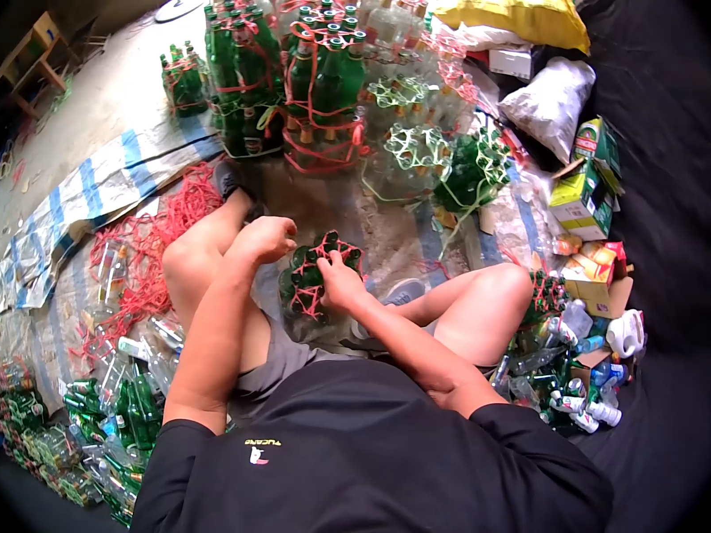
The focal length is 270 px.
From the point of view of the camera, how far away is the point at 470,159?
807 mm

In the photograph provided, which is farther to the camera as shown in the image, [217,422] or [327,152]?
[327,152]

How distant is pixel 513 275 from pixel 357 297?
31.0cm

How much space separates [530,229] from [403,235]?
0.622 meters

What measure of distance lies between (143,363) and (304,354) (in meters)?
0.737

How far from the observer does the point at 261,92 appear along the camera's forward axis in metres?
0.628

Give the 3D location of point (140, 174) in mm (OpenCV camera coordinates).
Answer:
(-847, -351, 785)

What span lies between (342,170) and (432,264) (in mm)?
459

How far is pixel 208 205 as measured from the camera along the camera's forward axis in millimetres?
821

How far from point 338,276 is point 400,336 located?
19.2 cm

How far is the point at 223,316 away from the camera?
0.342 m

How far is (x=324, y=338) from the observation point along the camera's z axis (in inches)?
33.89

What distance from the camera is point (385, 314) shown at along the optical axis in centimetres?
48.7

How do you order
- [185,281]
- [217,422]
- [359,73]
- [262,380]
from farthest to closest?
[359,73] > [262,380] > [185,281] > [217,422]

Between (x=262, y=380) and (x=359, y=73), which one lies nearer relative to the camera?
(x=262, y=380)

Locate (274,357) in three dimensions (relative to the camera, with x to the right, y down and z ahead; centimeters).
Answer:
(-14.1, 16.0, 44.6)

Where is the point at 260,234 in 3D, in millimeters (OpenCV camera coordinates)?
(-150, -49, 409)

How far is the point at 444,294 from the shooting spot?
1.931ft

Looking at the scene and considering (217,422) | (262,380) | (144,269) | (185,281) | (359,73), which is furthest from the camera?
(144,269)

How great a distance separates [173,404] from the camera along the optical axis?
0.883ft

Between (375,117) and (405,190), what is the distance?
10.41 inches

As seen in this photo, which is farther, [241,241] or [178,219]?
[178,219]

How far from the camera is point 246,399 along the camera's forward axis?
1.291 feet
